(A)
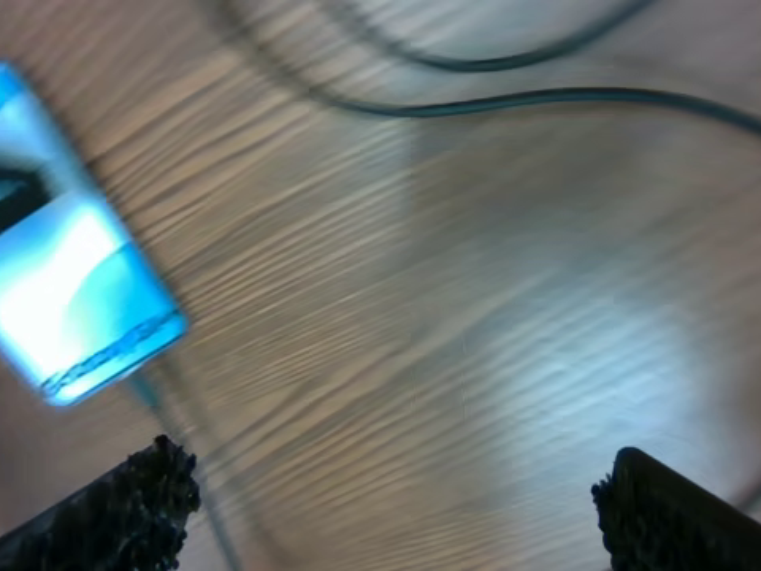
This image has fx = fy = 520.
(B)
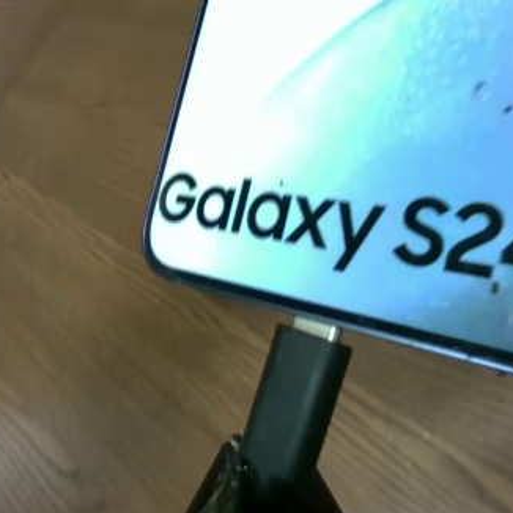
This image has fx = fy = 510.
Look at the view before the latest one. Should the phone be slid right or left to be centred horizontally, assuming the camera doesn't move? right
